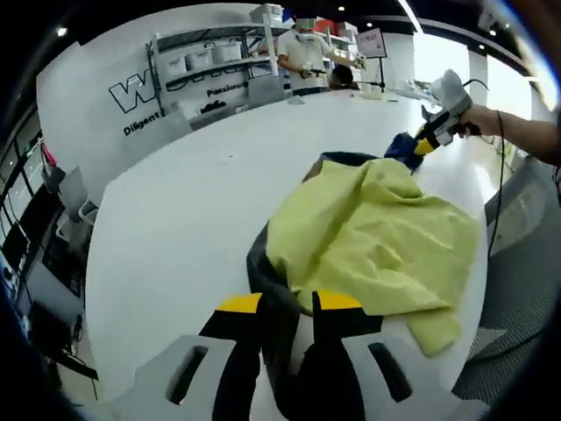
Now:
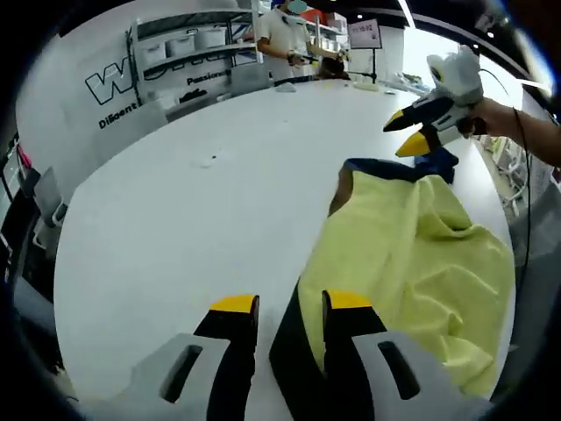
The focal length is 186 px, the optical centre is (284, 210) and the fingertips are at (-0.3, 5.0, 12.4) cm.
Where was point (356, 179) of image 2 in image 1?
[324, 166]
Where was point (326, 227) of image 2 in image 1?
[286, 202]
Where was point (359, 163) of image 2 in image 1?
[332, 155]
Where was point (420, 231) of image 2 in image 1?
[365, 198]
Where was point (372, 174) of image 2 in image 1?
[340, 162]
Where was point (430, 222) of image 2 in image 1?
[375, 191]
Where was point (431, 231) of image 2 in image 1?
[376, 197]
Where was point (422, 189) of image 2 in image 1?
[369, 167]
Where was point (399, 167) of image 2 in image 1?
[365, 157]
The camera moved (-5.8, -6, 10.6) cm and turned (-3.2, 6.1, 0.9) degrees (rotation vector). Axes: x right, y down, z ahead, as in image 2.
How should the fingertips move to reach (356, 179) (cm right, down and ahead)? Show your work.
Match in image 1: (324, 166)
Lens distortion: small
Corrected for the turn = (324, 166) rotated by (3.2, -6.1, -0.9) degrees = (303, 155)
Shift in x = 303 - 356 = -53 px
Pixels from centre = 303 - 284 = 19 px
Depth = (focal length * move right - pixels from centre * move ahead) / shift = (186 * (-5.8) - 19 * 10.6) / (-53) = (-1078.8 - 201.4) / (-53) = -1280.2 / (-53) = 24.2 cm
Right of the camera: about 9.9 cm
Down from the camera: about -4.3 cm
From the fingertips = (right, down, depth) - fingertips = (9.9, -4.3, 24.2) - (-0.3, 5.0, 12.4) = (10.2, -9.3, 11.8) cm
Between the fingers? no
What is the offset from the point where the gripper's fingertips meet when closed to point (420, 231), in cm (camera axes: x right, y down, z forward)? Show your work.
Match in image 1: (365, 198)
Lens distortion: too large to triangulate
Depth: about 16.7 cm
Right of the camera: about 15.2 cm
Down from the camera: about 2.4 cm
From the fingertips = (right, down, depth) - fingertips = (15.2, 2.4, 16.7) - (-0.3, 5.0, 12.4) = (15.5, -2.6, 4.3) cm
Between the fingers? no
